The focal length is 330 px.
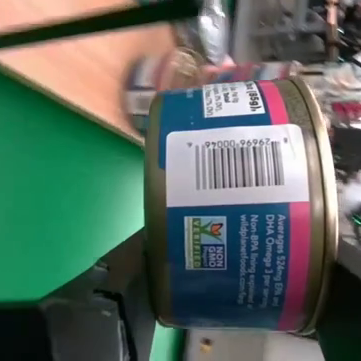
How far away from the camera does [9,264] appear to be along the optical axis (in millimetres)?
250

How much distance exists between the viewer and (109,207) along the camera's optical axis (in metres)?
0.345

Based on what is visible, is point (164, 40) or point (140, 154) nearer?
point (164, 40)

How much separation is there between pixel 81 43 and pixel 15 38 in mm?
85

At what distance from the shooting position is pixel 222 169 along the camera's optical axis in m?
0.075

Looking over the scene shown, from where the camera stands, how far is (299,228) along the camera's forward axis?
0.239ft

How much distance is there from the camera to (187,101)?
8.7 centimetres

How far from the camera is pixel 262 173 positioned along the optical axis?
7.4 centimetres

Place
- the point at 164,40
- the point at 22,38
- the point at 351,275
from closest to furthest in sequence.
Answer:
the point at 351,275 → the point at 22,38 → the point at 164,40

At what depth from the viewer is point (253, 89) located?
0.289ft

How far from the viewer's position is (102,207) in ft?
1.103

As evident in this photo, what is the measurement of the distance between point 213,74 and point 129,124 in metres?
0.129

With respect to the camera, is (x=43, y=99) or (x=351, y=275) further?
(x=43, y=99)

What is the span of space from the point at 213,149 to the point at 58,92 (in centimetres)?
17.5

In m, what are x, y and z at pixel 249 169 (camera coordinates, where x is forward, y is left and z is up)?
(0.074, -0.016, 0.003)

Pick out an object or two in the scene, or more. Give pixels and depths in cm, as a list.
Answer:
- blue-and-pink tin (235, 200): 7.3 cm

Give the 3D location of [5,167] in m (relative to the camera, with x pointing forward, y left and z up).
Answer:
(0.243, 0.125, 0.009)

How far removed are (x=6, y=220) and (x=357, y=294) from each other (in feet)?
0.798
